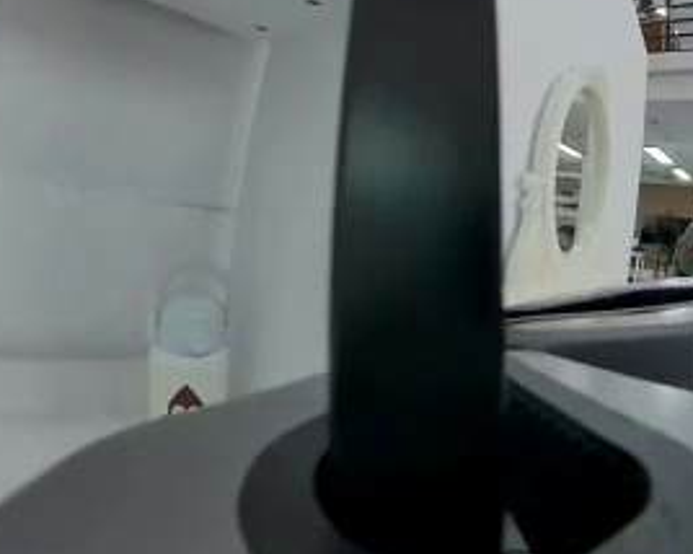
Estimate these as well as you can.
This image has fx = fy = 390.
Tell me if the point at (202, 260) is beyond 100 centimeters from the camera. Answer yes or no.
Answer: no
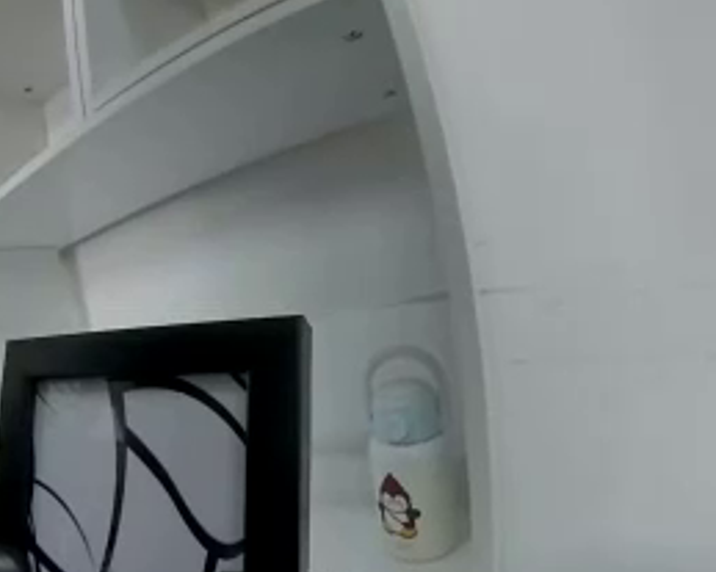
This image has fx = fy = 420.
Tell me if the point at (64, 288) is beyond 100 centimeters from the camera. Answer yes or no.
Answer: no
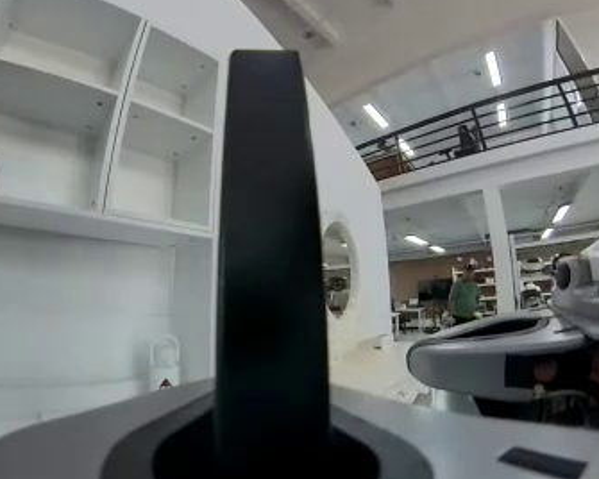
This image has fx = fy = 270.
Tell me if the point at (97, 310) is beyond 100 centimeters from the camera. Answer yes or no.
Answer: no
